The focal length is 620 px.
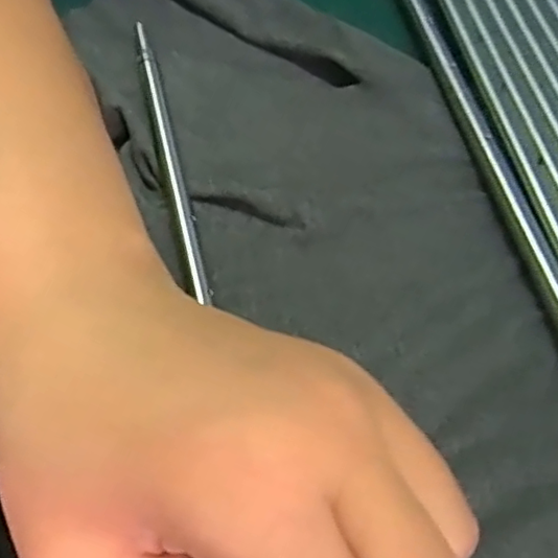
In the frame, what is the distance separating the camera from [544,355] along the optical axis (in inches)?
6.66

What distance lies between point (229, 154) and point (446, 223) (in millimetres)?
80

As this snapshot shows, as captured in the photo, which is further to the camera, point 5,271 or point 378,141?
point 378,141

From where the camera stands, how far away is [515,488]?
5.75 inches

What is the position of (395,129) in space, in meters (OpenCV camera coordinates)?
(0.041, -0.052, 0.224)

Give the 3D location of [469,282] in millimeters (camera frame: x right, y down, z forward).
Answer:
(57, 1, 184)

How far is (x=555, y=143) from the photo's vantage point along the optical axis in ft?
0.69

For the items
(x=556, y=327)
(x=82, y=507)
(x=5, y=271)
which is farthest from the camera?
(x=556, y=327)

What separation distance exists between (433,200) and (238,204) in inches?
2.52

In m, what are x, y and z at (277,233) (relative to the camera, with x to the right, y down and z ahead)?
(0.000, -0.014, 0.204)

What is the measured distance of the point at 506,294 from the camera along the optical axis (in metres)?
0.18

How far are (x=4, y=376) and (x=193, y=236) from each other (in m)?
0.08

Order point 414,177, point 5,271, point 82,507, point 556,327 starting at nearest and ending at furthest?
point 82,507
point 5,271
point 556,327
point 414,177

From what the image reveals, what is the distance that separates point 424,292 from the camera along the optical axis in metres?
0.18

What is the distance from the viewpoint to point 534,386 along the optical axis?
164 mm

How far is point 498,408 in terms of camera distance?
160mm

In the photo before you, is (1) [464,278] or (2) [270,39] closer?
(1) [464,278]

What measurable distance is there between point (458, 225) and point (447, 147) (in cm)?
3.4

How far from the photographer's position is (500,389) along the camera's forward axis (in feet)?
0.53

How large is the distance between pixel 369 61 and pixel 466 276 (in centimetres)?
9.6

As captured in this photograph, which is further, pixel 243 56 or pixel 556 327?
pixel 243 56

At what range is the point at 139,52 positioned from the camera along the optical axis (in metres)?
0.25

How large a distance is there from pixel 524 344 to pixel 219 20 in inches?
7.21
